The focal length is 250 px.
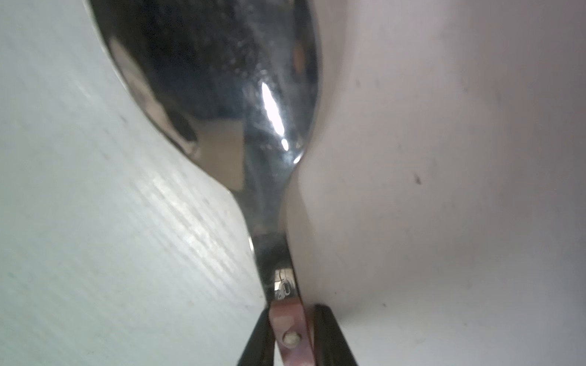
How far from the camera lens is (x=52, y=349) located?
9.9cm

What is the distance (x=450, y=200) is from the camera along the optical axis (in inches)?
2.82

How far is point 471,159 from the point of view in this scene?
2.61 inches

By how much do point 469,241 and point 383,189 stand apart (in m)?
0.034

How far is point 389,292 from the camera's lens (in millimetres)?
86

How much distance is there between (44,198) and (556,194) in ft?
0.478

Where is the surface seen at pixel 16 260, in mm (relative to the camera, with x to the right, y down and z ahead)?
(-87, 23, 81)

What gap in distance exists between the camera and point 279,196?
0.070m

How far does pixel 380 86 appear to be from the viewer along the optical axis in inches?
2.33

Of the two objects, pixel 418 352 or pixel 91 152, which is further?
pixel 418 352

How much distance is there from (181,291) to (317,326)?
0.047 metres

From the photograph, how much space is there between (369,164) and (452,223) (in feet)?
0.107

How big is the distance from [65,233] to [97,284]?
0.020 meters

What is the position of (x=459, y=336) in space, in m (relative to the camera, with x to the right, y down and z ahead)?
(0.064, 0.055, 0.095)

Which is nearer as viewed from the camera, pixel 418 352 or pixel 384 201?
pixel 384 201

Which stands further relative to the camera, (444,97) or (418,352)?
(418,352)

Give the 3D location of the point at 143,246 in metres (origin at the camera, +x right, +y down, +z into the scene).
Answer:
(-0.046, 0.018, 0.078)

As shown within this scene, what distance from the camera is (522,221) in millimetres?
74

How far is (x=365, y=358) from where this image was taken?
0.101 m

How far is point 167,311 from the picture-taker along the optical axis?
0.090 metres

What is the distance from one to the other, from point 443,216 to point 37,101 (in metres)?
0.110
